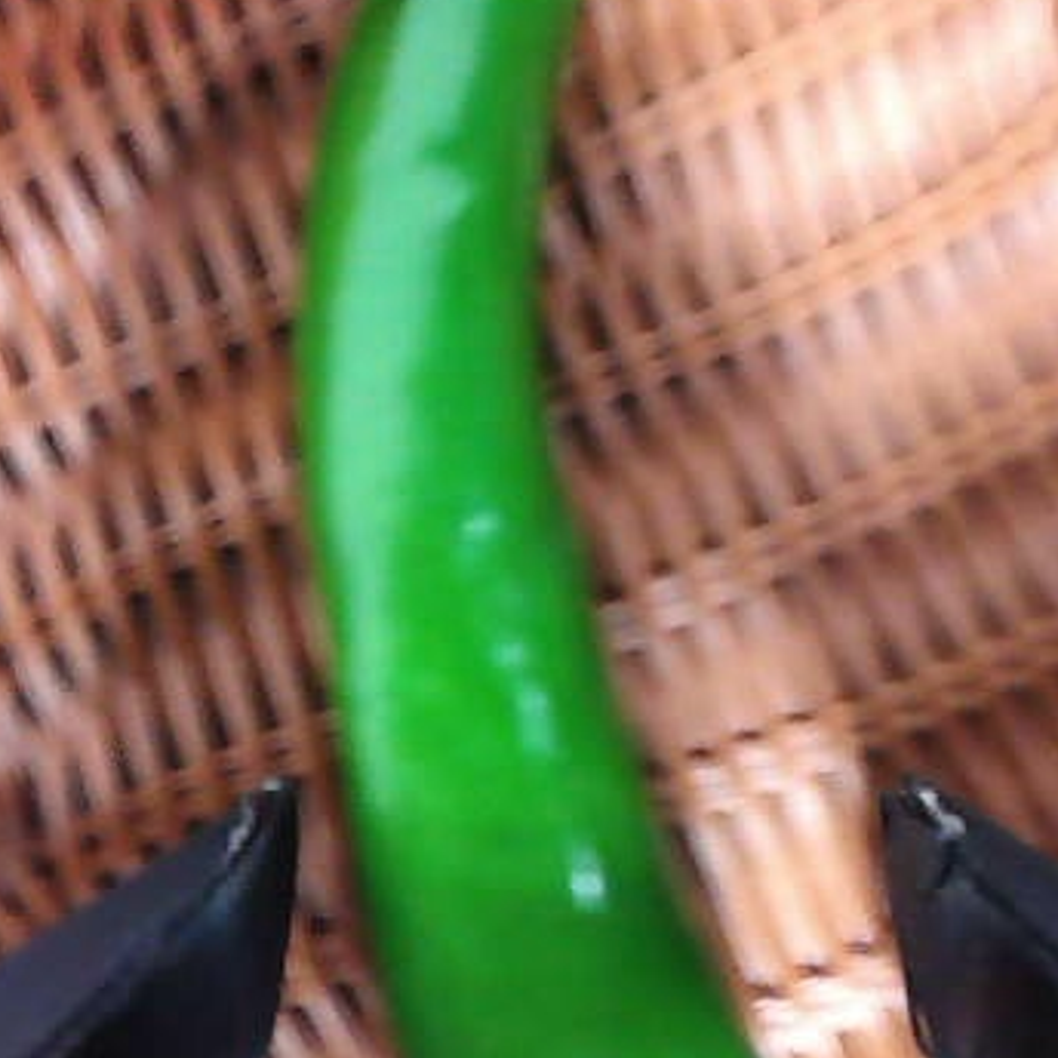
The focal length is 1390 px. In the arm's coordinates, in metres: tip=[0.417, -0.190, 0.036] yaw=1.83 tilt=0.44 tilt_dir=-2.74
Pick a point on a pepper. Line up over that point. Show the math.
Pepper: at (484, 699)
Where the gripper would land: (594, 828)
Error right in the image ≈ -0.008 m
Error up in the image ≈ 0.013 m
Image right, in the arm's axes = (cos(yaw), sin(yaw)) = (cos(1.83), sin(1.83)) = (-0.256, 0.967)
Image up, in the arm's axes = (-sin(yaw), cos(yaw)) = (-0.967, -0.256)
Move = error right * image right + error up * image up = -0.008 * (-0.256, 0.967) + 0.013 * (-0.967, -0.256) = (-0.011, -0.011) m
New position = tip + move = (0.417, -0.190) + (-0.011, -0.011) = (0.406, -0.201) m
Length of the move = sqrt((-0.011)^2 + (-0.011)^2) = 0.016 m
Lined up before moving (within 0.02 m)? 0.016 < 0.02, so yes
